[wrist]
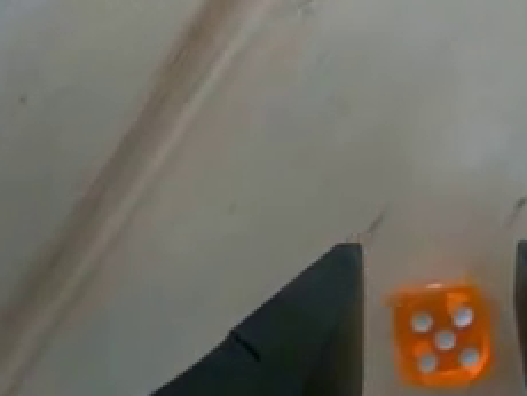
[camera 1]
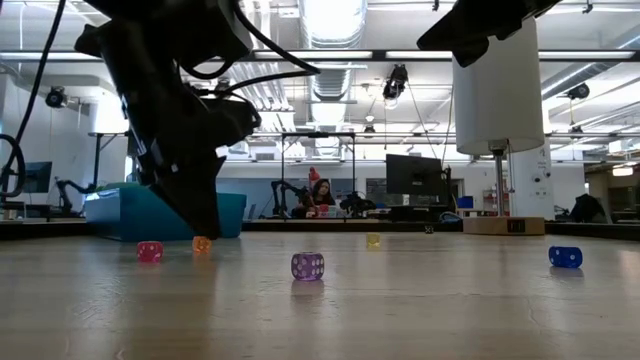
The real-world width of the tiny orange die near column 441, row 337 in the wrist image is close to 1.6 centimeters.
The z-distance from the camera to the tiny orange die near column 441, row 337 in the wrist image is 11.3 centimeters.
